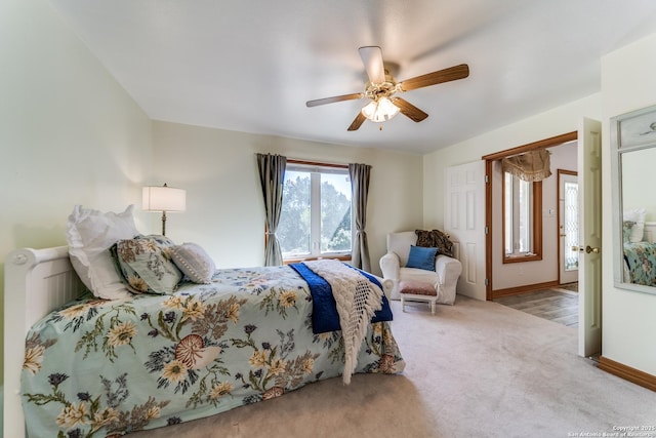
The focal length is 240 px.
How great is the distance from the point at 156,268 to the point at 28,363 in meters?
0.62

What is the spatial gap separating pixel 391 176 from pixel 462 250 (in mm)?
1687

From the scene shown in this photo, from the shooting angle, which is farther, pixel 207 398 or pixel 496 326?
pixel 496 326

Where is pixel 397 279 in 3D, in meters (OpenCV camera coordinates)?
(0.97, 0.85, 3.40)

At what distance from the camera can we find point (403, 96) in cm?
247

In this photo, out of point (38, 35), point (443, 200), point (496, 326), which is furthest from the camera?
point (443, 200)

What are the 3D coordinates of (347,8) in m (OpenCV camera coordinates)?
(0.12, -1.24, 1.43)

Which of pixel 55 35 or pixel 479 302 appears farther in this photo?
pixel 479 302

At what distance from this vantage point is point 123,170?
233 centimetres

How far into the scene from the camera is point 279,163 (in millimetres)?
3453

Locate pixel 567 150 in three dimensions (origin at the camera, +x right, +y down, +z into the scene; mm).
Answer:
(4139, -1188, 4176)

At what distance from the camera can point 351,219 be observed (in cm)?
408

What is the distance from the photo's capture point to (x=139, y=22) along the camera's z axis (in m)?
1.55

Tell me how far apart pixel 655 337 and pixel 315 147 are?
379 centimetres

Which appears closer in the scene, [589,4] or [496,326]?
[589,4]

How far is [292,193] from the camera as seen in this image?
12.2 feet

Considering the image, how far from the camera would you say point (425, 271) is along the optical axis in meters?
3.44

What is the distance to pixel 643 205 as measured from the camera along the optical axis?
178 cm

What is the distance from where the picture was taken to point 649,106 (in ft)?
5.58

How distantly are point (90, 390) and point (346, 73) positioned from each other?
104 inches

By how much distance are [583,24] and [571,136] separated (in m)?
1.46

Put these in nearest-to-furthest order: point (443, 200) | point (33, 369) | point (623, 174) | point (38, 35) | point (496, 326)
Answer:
point (33, 369) < point (38, 35) < point (623, 174) < point (496, 326) < point (443, 200)

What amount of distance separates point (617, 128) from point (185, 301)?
130 inches
